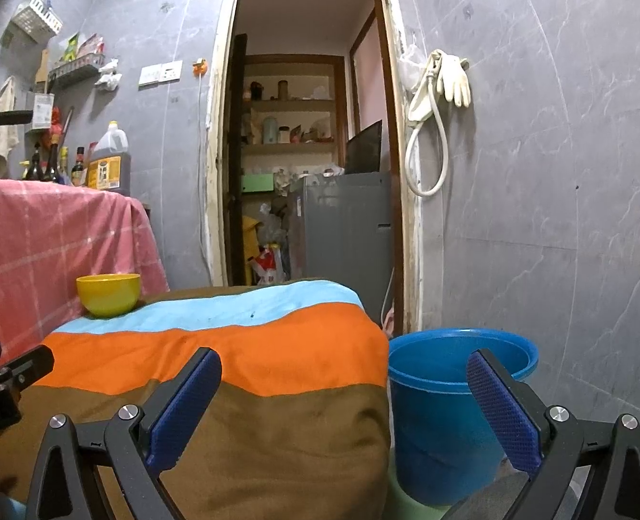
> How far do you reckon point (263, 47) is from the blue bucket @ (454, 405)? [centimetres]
around 263.5 cm
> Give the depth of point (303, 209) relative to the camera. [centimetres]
around 137.1 cm
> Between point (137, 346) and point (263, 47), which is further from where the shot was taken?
point (263, 47)
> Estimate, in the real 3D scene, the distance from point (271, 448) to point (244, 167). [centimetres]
around 220.7 cm
